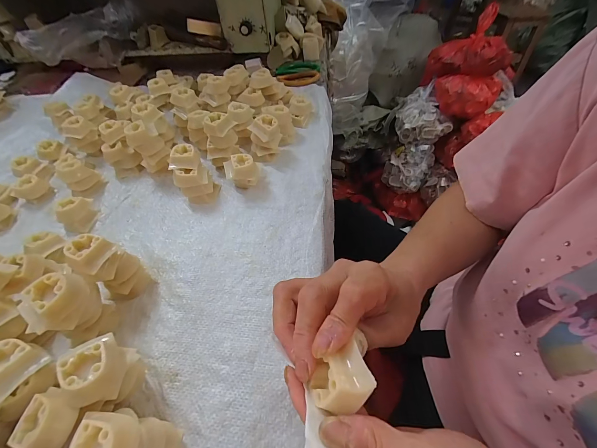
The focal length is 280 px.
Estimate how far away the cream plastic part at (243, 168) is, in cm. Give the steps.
Edge pixels: (224, 170), (259, 170)
Physical size ~ 5.1 cm
Size in pixels = 259 - 224 = 35 px
Distance from the camera = focal length * physical size / size in pixels = 280 * 5.1 / 35 = 40.8 cm
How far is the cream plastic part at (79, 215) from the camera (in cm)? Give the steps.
Edge pixels: (54, 212), (98, 212)
Physical size ~ 6.0 cm
Size in pixels = 98 - 54 = 44 px
Distance from the camera = focal length * physical size / size in pixels = 280 * 6.0 / 44 = 38.2 cm
